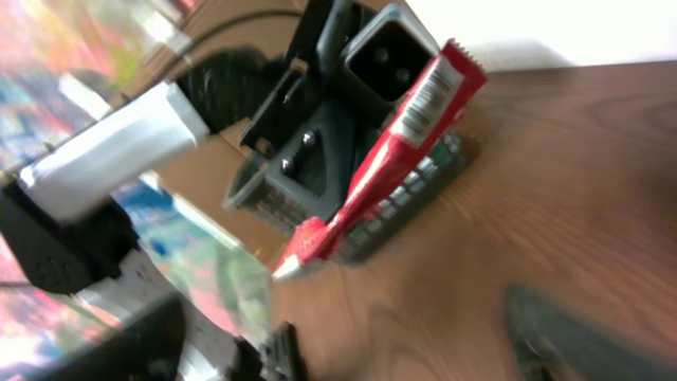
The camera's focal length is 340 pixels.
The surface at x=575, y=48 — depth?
58.5 cm

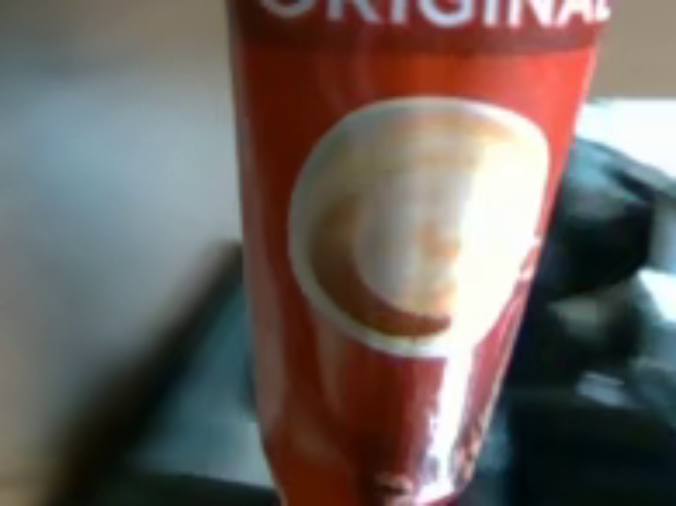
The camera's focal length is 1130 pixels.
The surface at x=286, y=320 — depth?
7.3 cm

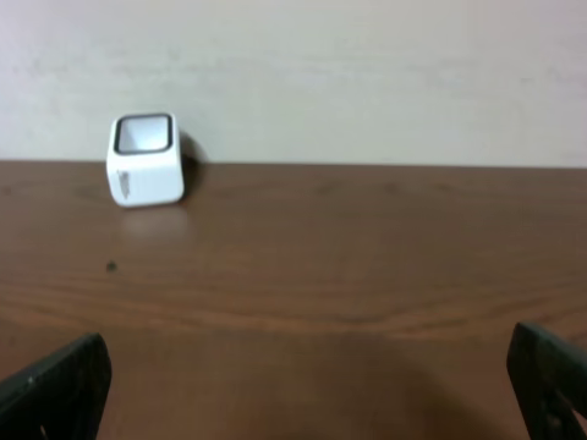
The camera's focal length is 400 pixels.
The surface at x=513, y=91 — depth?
51.6 cm

